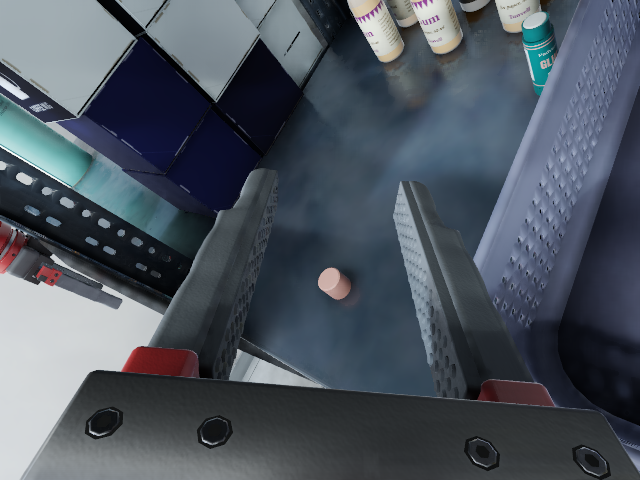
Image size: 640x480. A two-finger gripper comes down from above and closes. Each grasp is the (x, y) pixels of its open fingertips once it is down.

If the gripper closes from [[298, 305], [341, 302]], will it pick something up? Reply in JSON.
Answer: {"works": false, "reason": "slips"}

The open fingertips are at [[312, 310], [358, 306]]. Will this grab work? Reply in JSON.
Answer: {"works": false, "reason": "slips"}

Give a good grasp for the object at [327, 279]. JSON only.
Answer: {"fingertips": [[322, 306], [353, 266]]}

